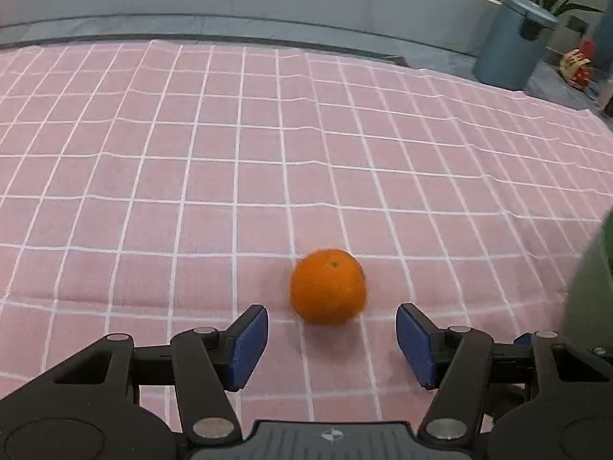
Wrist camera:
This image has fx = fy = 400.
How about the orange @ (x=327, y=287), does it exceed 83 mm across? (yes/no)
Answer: no
